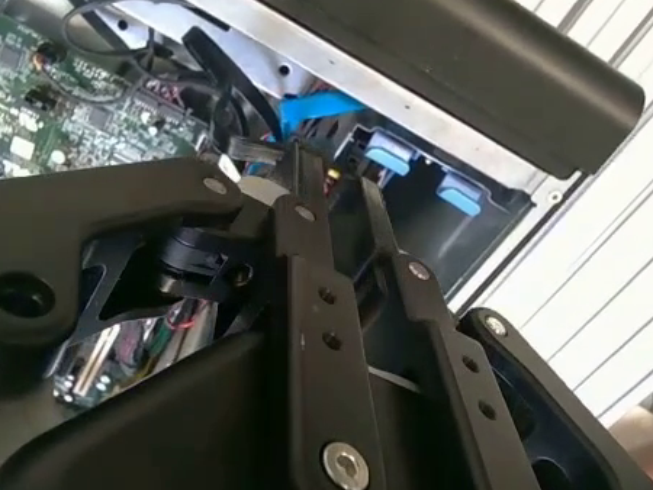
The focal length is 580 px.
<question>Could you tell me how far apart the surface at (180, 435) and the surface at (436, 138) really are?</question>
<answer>5.6 inches</answer>
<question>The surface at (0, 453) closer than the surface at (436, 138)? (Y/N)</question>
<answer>Y</answer>
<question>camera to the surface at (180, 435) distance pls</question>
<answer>2.7 inches</answer>
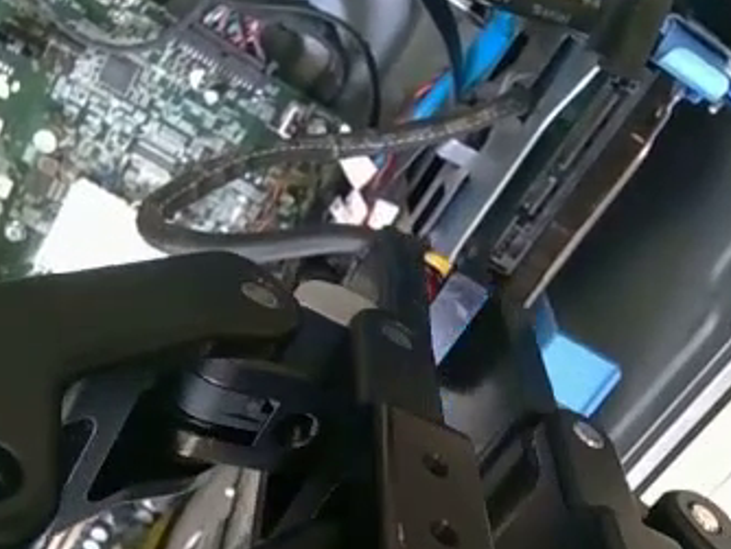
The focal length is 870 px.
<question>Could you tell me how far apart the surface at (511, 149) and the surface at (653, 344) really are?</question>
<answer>2.9 inches</answer>
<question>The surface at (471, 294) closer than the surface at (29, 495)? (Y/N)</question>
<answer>N</answer>
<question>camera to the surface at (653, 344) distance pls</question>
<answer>9.6 inches</answer>
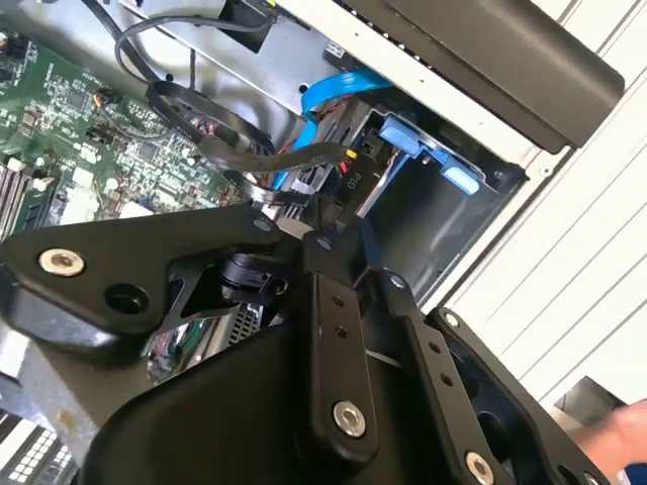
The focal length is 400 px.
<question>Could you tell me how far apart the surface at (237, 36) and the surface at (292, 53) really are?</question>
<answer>1.1 inches</answer>
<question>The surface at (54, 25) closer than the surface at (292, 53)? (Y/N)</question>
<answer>N</answer>
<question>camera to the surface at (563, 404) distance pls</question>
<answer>25.6 inches</answer>
